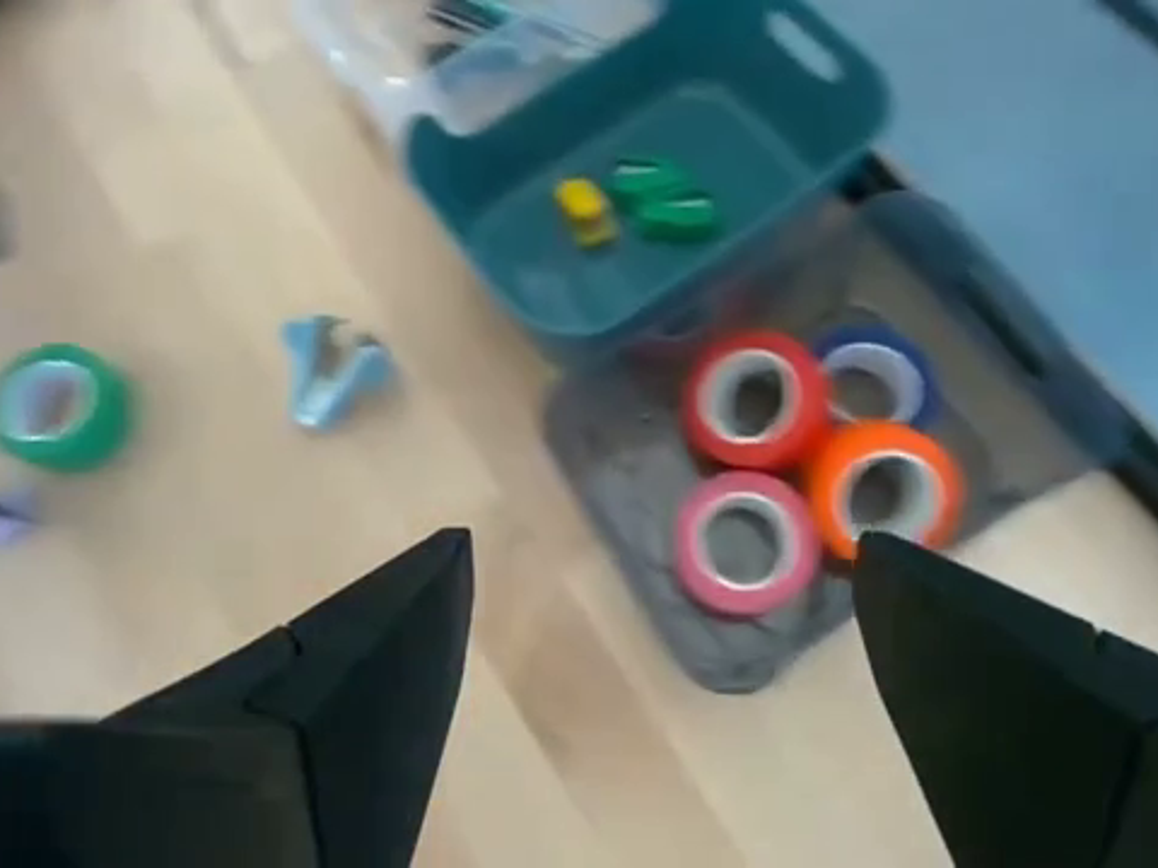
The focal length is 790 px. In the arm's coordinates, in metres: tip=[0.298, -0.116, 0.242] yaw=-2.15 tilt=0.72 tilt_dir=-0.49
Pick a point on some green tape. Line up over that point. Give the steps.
Green tape: pixel (59, 408)
Spot straight below the gripper: (668, 671)
Offset right in the image ≈ -0.304 m
Offset up in the image ≈ 0.125 m
Image right, in the arm's axes = (cos(yaw), sin(yaw)) = (cos(-2.15), sin(-2.15)) = (-0.547, -0.837)
Image up, in the arm's axes = (-sin(yaw), cos(yaw)) = (0.837, -0.547)
Move = offset right * image right + offset up * image up = -0.304 * (-0.547, -0.837) + 0.125 * (0.837, -0.547) = (0.271, 0.186) m
Target = tip + move = (0.298, -0.116) + (0.271, 0.186) = (0.569, 0.070) m
Length of the move = sqrt(0.271^2 + 0.186^2) = 0.329 m
Already lined up (within 0.02 m)? 0.329 >= 0.02, so no
